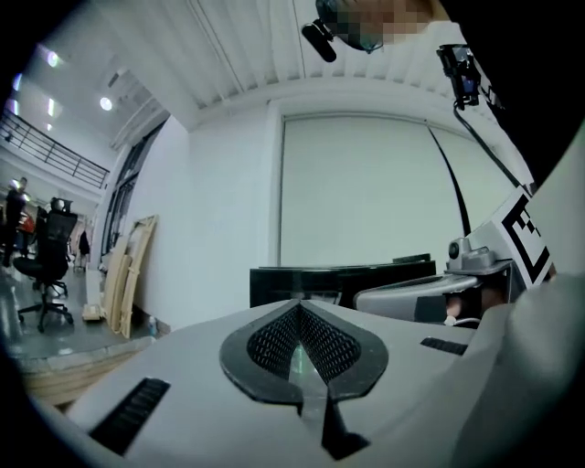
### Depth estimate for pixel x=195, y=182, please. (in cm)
109.8

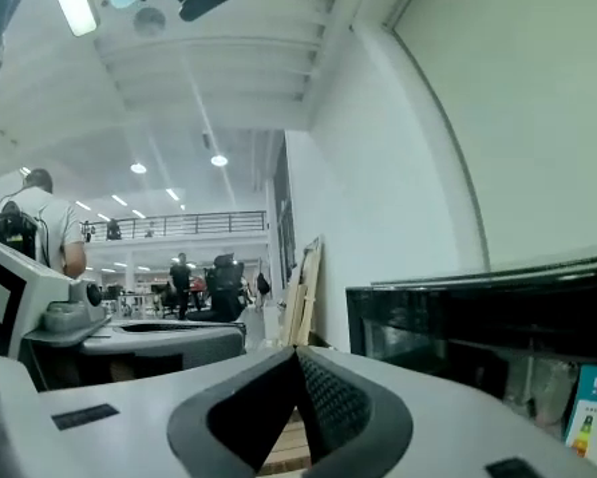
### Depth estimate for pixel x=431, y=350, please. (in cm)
16.9

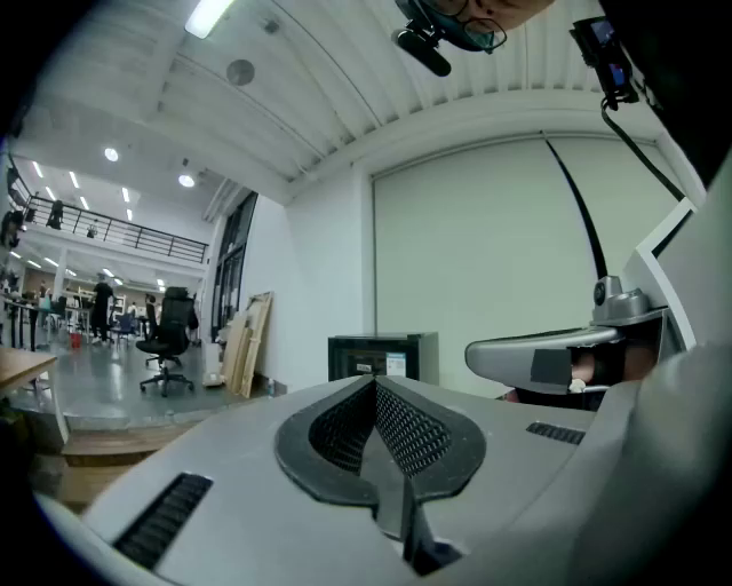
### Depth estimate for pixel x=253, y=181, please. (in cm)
160.2

